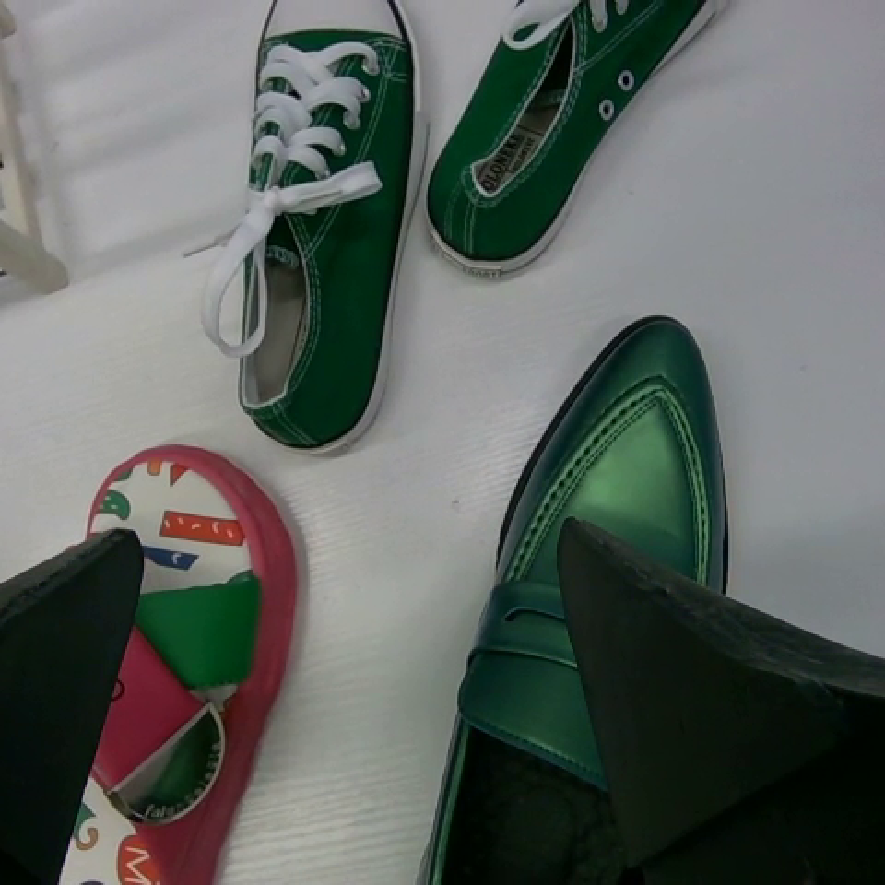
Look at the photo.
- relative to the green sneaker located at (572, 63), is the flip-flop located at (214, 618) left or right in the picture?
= left
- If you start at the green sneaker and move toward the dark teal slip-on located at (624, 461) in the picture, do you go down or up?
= down
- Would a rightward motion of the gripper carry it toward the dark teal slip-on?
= Yes
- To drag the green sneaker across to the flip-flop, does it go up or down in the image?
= down
